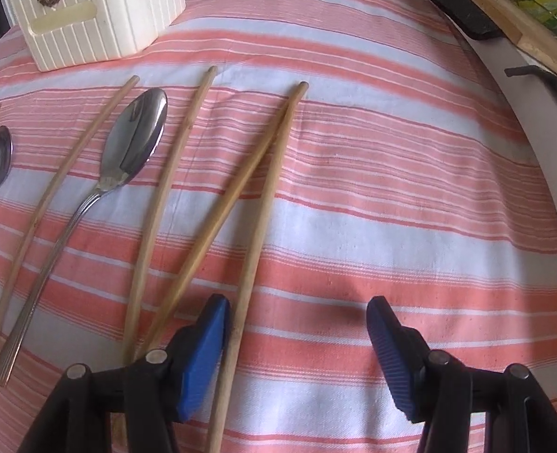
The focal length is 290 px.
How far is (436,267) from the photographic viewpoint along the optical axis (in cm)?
13.4

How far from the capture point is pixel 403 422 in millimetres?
101

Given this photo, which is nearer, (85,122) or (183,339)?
(183,339)

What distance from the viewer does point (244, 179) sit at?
149 millimetres

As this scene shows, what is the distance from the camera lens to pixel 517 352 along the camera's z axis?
0.370 ft

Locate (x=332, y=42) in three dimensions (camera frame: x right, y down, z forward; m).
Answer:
(0.045, -0.162, 0.216)

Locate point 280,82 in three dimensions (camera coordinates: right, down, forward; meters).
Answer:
(0.000, -0.101, 0.187)

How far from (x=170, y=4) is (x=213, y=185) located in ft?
0.727

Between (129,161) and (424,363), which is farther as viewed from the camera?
(129,161)

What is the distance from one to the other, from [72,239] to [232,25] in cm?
22.3

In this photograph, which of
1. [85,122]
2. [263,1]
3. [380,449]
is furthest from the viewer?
[263,1]

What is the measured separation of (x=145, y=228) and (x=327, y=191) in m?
0.096

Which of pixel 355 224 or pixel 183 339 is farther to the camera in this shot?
pixel 355 224

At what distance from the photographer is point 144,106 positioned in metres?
0.146

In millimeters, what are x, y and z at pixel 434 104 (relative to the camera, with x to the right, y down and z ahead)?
(123, -97, 192)

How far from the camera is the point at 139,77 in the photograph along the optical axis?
188 mm

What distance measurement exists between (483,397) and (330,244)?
0.316 feet

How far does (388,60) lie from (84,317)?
0.290 metres

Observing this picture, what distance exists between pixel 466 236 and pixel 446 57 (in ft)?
0.745

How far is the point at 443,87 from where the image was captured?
206 mm

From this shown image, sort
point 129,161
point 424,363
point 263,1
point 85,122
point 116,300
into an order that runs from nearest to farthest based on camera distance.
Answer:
point 424,363
point 116,300
point 129,161
point 85,122
point 263,1

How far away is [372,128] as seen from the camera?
172 millimetres

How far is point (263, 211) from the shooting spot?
0.141 m
